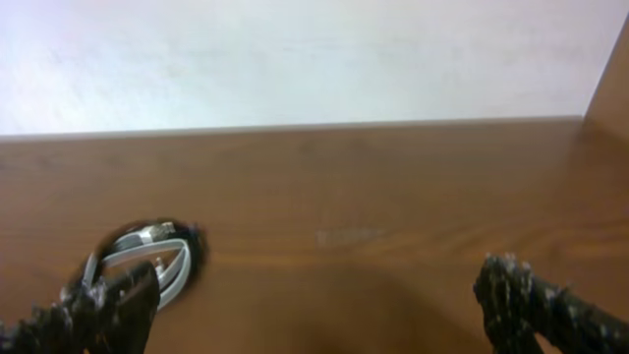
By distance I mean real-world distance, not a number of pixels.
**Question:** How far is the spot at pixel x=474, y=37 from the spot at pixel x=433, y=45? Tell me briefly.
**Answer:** It's about 6.9 centimeters.

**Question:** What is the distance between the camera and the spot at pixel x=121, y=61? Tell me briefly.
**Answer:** It's roughly 55.1 centimeters from the lens.

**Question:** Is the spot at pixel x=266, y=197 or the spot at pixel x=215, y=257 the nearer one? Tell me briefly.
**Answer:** The spot at pixel x=215, y=257, it seems.

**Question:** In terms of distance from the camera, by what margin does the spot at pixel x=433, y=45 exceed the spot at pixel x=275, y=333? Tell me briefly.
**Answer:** Something like 27.6 centimeters.

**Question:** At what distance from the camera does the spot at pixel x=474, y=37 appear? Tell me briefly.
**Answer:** 54.6 centimeters, roughly.

